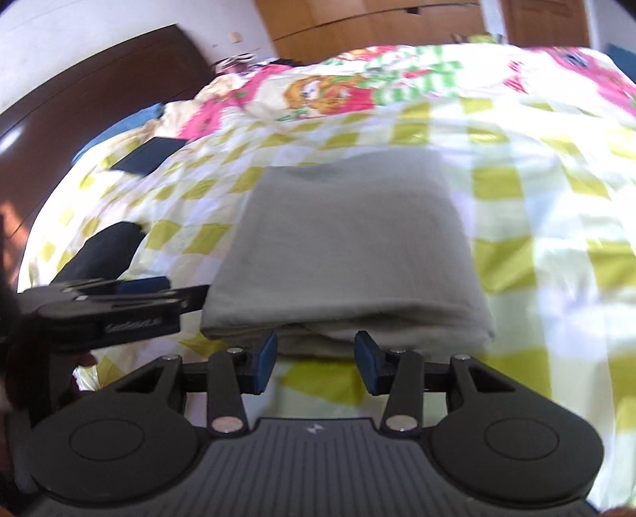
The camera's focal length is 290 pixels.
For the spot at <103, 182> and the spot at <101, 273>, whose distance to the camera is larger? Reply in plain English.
The spot at <103, 182>, I'd say.
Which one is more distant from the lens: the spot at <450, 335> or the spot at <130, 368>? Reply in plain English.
The spot at <130, 368>, I'd say.
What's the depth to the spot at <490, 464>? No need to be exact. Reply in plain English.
38 millimetres or so.
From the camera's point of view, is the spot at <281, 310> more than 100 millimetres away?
yes
